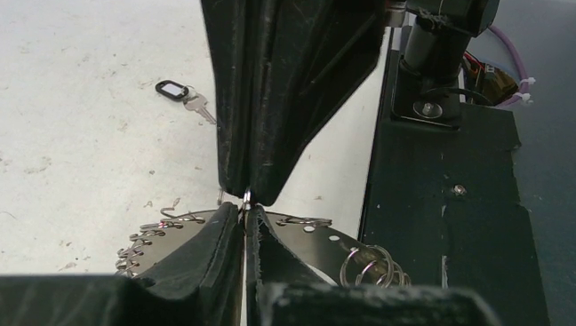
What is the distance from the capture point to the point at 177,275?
77mm

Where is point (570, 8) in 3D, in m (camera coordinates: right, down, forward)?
(0.424, -0.233, 0.613)

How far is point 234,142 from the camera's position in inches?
5.15

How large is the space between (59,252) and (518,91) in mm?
499

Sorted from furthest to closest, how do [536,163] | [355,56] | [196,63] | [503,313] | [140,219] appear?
1. [196,63]
2. [536,163]
3. [140,219]
4. [503,313]
5. [355,56]

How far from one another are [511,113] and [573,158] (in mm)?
73

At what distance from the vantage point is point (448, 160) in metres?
0.38

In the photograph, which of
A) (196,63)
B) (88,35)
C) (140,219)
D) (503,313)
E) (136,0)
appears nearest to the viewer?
(503,313)

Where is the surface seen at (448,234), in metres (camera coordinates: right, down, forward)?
(0.130, 0.058, 0.323)

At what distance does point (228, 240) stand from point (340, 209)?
0.24 m

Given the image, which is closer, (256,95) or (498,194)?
(256,95)

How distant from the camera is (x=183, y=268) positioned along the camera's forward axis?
81 millimetres

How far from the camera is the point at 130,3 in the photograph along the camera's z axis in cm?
58.0

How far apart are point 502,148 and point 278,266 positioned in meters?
0.38

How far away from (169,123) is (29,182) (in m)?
0.14

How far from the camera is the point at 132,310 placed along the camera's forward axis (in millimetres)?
37

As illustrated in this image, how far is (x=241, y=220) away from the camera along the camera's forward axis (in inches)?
5.30

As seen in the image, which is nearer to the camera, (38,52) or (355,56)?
(355,56)

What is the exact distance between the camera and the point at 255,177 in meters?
0.13

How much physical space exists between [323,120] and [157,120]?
0.30m

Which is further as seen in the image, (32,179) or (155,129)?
(155,129)

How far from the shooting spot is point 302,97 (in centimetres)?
12.7

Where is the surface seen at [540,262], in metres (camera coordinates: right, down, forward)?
(0.195, 0.077, 0.311)
